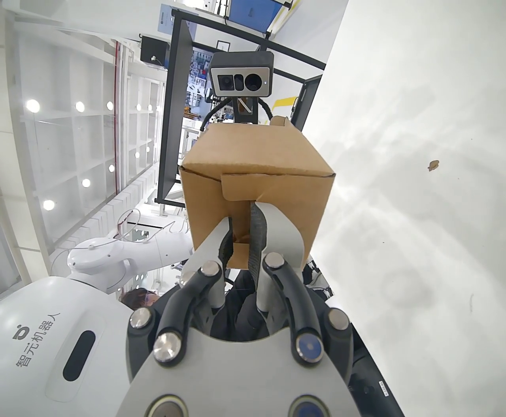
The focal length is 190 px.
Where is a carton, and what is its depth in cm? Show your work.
Pixel: (236, 165)
Opposite edges: (186, 204), (333, 178)
Size in the image = √((333 - 186)² + (204 - 178)²) = 149 px
Actual size ≈ 9.5 cm
Distance from the camera = focal length · actual size / size in the image = 190 · 9.5 / 149 = 12.1 cm
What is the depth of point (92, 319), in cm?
29.8
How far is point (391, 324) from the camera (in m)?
0.24
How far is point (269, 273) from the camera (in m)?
0.08
